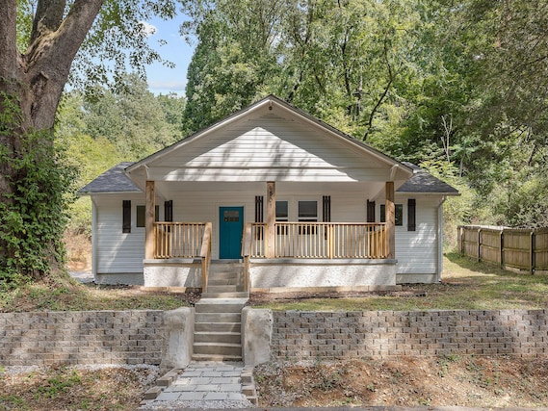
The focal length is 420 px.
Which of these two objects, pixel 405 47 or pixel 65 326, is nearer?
pixel 65 326

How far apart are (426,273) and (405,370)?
317 inches

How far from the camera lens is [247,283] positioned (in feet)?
35.2

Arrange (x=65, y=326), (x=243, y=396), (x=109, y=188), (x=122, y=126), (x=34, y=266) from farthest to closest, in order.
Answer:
(x=122, y=126)
(x=109, y=188)
(x=34, y=266)
(x=65, y=326)
(x=243, y=396)

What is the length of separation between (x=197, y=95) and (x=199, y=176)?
18600 millimetres

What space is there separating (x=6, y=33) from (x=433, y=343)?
9806 millimetres

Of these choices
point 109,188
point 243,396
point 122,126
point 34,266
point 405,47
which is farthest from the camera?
point 122,126

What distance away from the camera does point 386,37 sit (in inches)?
914

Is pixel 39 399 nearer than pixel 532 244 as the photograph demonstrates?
Yes

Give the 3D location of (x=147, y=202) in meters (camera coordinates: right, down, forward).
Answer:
(-3.44, -0.08, 11.50)

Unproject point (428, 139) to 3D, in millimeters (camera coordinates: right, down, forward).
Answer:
(10267, -4432, 28295)

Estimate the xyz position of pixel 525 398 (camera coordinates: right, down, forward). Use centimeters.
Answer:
(369, 283, 625)

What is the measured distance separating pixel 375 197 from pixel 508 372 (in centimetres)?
806

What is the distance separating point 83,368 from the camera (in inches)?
266

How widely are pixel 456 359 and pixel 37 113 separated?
381 inches

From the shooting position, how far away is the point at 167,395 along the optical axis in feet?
18.8

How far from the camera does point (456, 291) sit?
1143cm

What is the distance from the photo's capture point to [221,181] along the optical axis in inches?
456

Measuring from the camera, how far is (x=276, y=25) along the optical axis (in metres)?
26.9

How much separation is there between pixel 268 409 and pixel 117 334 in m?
3.04

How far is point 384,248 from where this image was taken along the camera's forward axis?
1190 cm

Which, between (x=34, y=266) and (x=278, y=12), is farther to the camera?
(x=278, y=12)

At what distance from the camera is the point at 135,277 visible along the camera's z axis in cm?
1400
